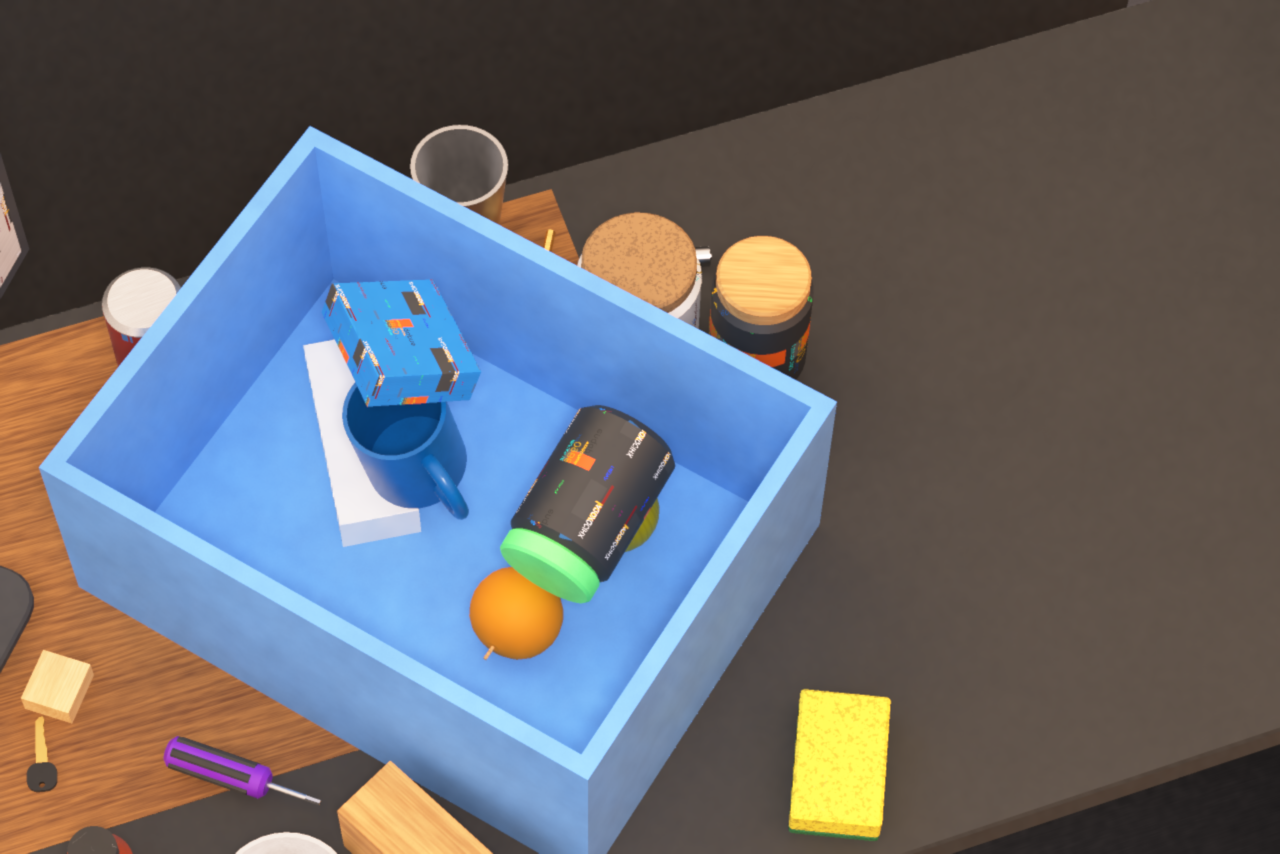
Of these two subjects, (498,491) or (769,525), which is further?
(498,491)

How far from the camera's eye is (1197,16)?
2.302 metres

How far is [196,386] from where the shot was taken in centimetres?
204.6

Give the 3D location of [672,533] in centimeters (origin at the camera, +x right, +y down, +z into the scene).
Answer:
(2.2, 7.2, 208.4)

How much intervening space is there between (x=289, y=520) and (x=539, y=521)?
22.2cm

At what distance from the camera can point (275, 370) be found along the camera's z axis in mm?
2141

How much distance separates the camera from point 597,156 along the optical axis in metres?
2.762

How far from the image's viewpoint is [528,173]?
9.014 ft

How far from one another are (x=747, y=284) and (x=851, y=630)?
0.241 meters

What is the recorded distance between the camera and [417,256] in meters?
2.076

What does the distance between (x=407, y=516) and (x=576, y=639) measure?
5.51 inches

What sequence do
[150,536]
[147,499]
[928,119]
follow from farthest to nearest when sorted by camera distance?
[928,119] > [147,499] > [150,536]

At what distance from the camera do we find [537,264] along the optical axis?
1991 millimetres

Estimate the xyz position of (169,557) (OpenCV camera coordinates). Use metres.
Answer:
(-0.292, 0.081, 1.913)

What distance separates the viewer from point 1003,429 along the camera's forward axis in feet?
6.988

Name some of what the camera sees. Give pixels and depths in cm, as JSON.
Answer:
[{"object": "key", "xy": [42, 764], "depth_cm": 199.7}, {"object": "jar", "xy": [587, 503], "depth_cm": 194.8}]

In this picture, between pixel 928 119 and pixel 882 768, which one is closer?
pixel 882 768

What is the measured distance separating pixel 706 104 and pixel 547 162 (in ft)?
0.496
